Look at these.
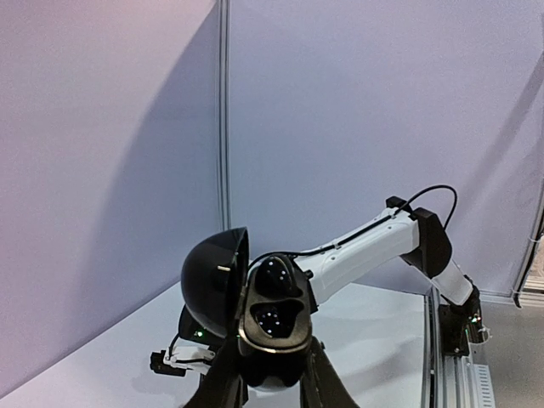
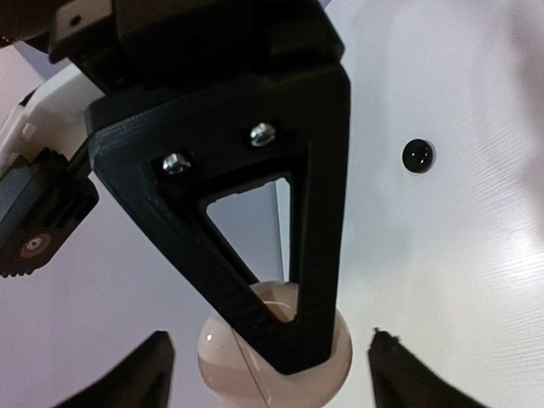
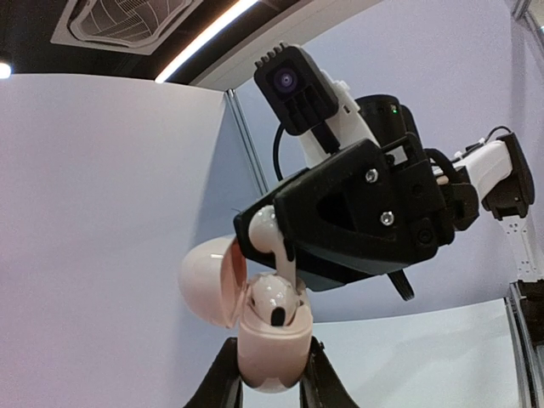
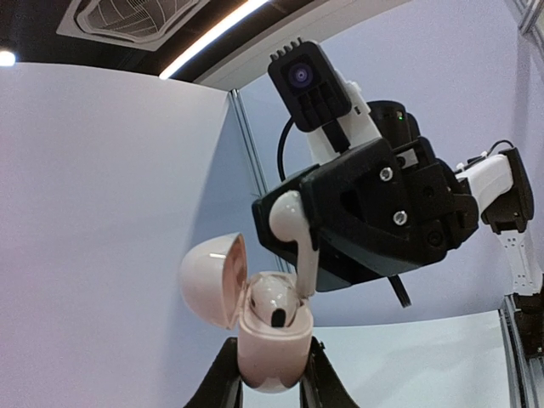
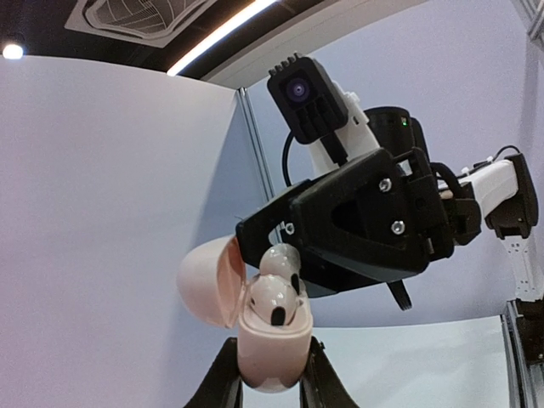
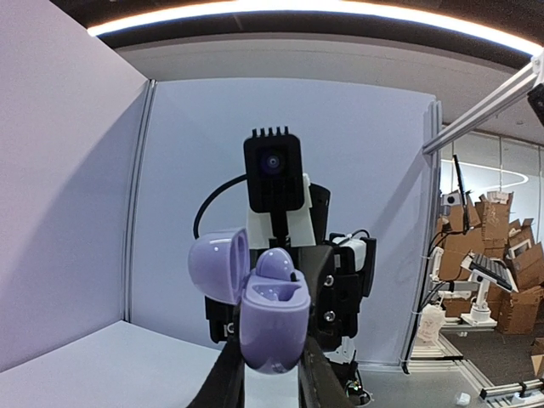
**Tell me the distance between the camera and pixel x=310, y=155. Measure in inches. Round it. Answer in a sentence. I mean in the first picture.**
The distance from the camera to pixel x=310, y=155 is 34 in.

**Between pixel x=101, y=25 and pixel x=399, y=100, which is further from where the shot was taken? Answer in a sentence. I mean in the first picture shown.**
In terms of distance to the camera, between pixel x=399, y=100 and pixel x=101, y=25 the larger belongs to pixel x=399, y=100.

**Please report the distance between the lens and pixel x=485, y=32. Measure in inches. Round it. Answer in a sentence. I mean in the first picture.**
Along the camera's viewing axis, pixel x=485, y=32 is 21 in out.

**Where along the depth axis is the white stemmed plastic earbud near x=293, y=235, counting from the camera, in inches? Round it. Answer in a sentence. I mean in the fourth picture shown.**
Measured from the camera, the white stemmed plastic earbud near x=293, y=235 is 3 in away.

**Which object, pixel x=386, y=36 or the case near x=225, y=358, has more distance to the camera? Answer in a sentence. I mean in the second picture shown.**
Looking at pixel x=386, y=36 and the case near x=225, y=358, the one further back is pixel x=386, y=36.

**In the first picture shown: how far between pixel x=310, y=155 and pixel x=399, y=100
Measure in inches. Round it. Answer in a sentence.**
The real-world distance between pixel x=310, y=155 and pixel x=399, y=100 is approximately 12 in.

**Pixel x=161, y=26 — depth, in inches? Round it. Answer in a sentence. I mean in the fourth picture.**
The distance between the camera and pixel x=161, y=26 comes out to 75 in.

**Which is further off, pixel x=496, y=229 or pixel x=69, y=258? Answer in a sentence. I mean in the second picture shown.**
Of pixel x=496, y=229 and pixel x=69, y=258, the one farther from the camera is pixel x=69, y=258.

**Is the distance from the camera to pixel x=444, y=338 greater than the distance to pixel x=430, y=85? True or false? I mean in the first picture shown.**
False

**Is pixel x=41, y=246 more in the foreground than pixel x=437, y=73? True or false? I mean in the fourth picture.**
True

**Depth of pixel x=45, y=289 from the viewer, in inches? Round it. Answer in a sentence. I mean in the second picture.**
The distance between the lens and pixel x=45, y=289 is 17 in.

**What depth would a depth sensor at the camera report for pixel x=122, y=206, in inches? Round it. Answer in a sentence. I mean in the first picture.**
Pixel x=122, y=206 sits 25 in from the camera.

